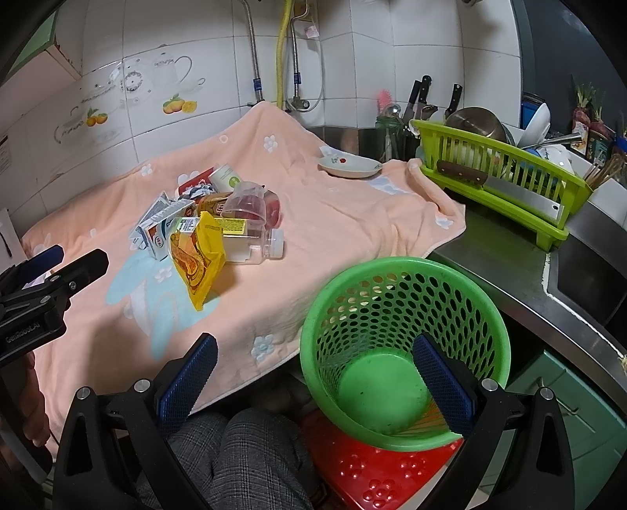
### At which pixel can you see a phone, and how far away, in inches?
I can't tell, because I don't see any phone.

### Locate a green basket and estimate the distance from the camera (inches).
(462,286), 12.0 inches

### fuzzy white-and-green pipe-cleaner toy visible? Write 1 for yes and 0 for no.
0

